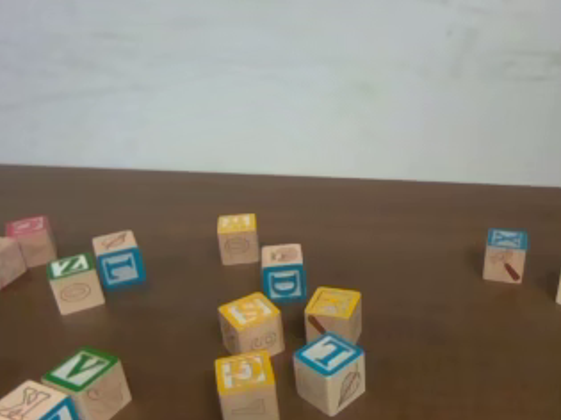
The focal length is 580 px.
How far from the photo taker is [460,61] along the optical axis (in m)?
0.551

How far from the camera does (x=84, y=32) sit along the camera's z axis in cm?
64.5

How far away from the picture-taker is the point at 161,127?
67.0 centimetres

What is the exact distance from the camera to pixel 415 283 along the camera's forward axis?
43.8cm

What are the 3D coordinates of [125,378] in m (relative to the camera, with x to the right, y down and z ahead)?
(-0.094, 0.105, 0.375)

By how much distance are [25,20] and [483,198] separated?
50.2cm

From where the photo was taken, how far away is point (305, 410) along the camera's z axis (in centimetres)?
33.1

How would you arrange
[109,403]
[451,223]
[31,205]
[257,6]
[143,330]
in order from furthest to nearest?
[31,205]
[257,6]
[451,223]
[143,330]
[109,403]

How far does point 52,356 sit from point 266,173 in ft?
1.057

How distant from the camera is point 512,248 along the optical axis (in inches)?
16.38

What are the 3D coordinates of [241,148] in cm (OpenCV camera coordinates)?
(-3.9, -6.6, 65.5)

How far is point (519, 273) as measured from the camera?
0.420 meters

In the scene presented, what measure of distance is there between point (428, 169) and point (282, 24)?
0.208 metres

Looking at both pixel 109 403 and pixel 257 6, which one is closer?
pixel 109 403

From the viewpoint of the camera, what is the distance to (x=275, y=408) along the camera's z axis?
319 mm

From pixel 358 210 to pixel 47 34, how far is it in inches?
14.67

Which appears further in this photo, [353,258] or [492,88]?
[492,88]
